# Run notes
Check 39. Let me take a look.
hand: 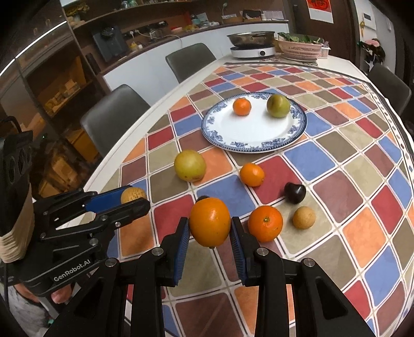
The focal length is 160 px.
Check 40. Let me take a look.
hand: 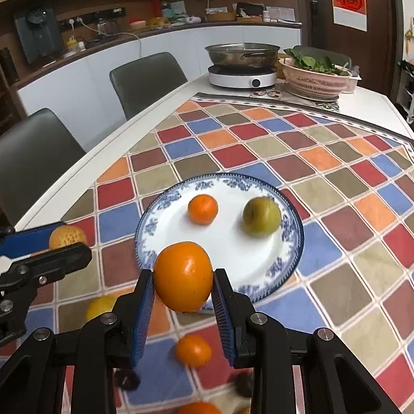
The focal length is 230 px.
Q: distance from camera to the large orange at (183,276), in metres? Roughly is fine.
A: 0.11 m
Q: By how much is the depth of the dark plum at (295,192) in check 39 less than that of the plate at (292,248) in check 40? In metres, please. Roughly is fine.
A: 0.07 m
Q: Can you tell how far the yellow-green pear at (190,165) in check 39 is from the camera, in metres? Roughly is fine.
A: 0.22 m
